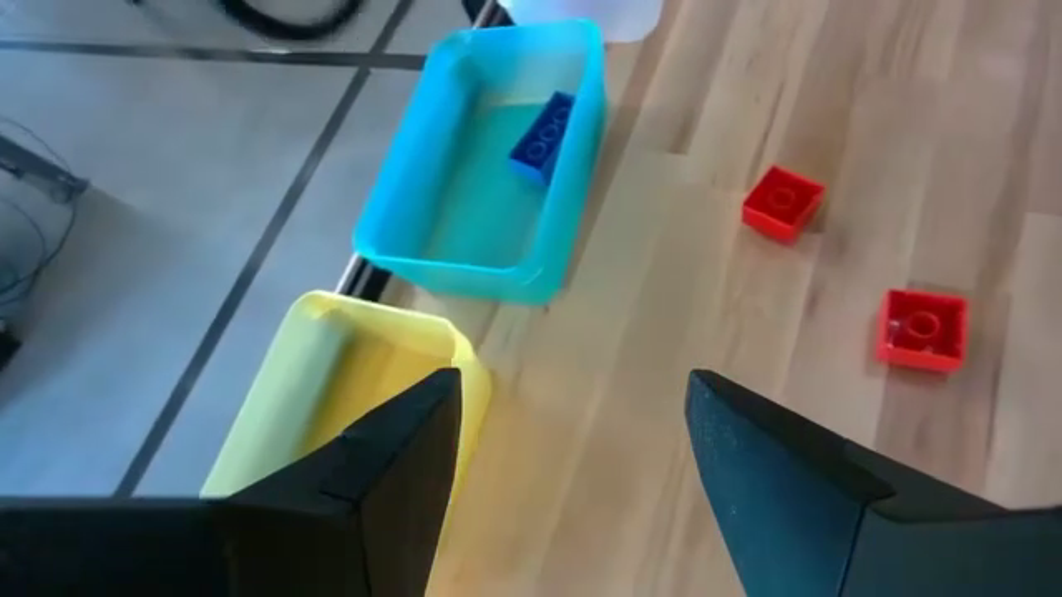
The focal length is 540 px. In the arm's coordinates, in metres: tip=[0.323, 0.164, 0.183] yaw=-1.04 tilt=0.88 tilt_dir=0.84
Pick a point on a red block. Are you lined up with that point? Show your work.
Red block: pixel (923, 317)
Spot straight below the gripper: (691, 504)
Error right in the picture ≈ 0.119 m
Error up in the picture ≈ 0.075 m
Picture right, in the arm's axes = (cos(yaw), sin(yaw)) = (cos(-1.04), sin(-1.04)) = (0.506, -0.862)
Picture up, in the arm's axes = (-sin(yaw), cos(yaw)) = (0.862, 0.506)
Move = error right × picture right + error up × picture up = 0.119 × (0.506, -0.862) + 0.075 × (0.862, 0.506) = (0.125, -0.065) m
Goal = tip + move = (0.323, 0.164) + (0.125, -0.065) = (0.448, 0.099) m
Length of the move = √(0.125² + (-0.065)²) = 0.141 m
Lined up (within 0.02 m)? 0.141 ≥ 0.02, so no
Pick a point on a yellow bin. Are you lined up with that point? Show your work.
Yellow bin: pixel (355, 349)
Spot straight below the gripper: (691, 504)
Error right in the picture ≈ -0.209 m
Error up in the picture ≈ 0.108 m
Picture right, in the arm's axes = (cos(yaw), sin(yaw)) = (cos(-1.04), sin(-1.04)) = (0.506, -0.862)
Picture up, in the arm's axes = (-sin(yaw), cos(yaw)) = (0.862, 0.506)
Move = error right × picture right + error up × picture up = -0.209 × (0.506, -0.862) + 0.108 × (0.862, 0.506) = (-0.013, 0.235) m
Goal = tip + move = (0.323, 0.164) + (-0.013, 0.235) = (0.310, 0.399) m
Length of the move = √((-0.013)² + 0.235²) = 0.235 m
Lined up (within 0.02 m)? 0.235 ≥ 0.02, so no
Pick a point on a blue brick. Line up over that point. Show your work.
Blue brick: pixel (533, 156)
Spot straight below the gripper: (691, 504)
Error right in the picture ≈ -0.072 m
Error up in the picture ≈ 0.222 m
Picture right, in the arm's axes = (cos(yaw), sin(yaw)) = (cos(-1.04), sin(-1.04)) = (0.506, -0.862)
Picture up, in the arm's axes = (-sin(yaw), cos(yaw)) = (0.862, 0.506)
Move = error right × picture right + error up × picture up = -0.072 × (0.506, -0.862) + 0.222 × (0.862, 0.506) = (0.155, 0.174) m
Goal = tip + move = (0.323, 0.164) + (0.155, 0.174) = (0.478, 0.338) m
Length of the move = √(0.155² + 0.174²) = 0.233 m
Already lined up (within 0.02 m)? 0.233 ≥ 0.02, so no
